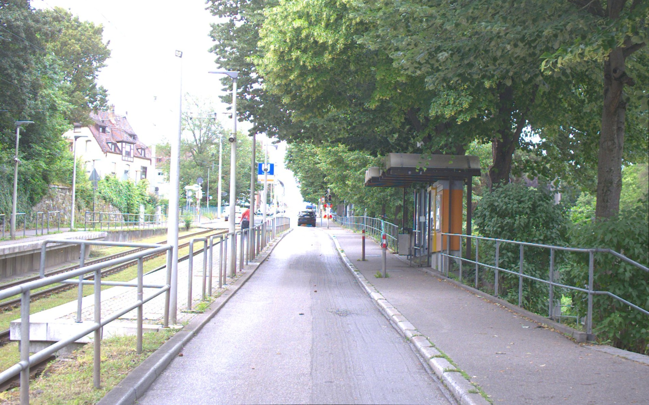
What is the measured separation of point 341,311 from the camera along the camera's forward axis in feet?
56.2

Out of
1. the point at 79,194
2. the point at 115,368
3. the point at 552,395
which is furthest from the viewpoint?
the point at 79,194

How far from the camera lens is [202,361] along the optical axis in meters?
10.9

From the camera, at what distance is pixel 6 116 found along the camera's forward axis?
160ft

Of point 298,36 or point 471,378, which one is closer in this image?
point 471,378

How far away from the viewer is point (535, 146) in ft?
74.6

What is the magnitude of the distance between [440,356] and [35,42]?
37.0 m

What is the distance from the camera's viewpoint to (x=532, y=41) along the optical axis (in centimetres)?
1212

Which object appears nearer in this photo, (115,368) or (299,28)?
(115,368)

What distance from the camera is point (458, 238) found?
83.7 ft

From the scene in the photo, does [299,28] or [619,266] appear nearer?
[619,266]

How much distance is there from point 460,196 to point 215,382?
1679 centimetres

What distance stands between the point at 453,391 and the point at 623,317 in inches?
189

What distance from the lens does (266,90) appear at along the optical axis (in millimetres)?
30266

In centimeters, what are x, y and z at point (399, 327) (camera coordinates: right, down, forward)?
(99, 165, 1485)

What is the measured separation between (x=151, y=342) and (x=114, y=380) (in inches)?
101

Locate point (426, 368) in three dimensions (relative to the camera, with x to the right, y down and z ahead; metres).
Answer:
(0.95, 1.55, 10.61)

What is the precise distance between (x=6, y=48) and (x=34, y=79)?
1.58m

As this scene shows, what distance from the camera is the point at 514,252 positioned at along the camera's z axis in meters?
20.2

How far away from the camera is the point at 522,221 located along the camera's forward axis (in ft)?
66.3

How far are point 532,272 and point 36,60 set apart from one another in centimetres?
2990

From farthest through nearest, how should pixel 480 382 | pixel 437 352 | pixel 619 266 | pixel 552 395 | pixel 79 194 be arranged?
1. pixel 79 194
2. pixel 619 266
3. pixel 437 352
4. pixel 480 382
5. pixel 552 395

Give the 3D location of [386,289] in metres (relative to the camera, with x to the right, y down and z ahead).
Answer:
(1.20, 1.70, 21.75)
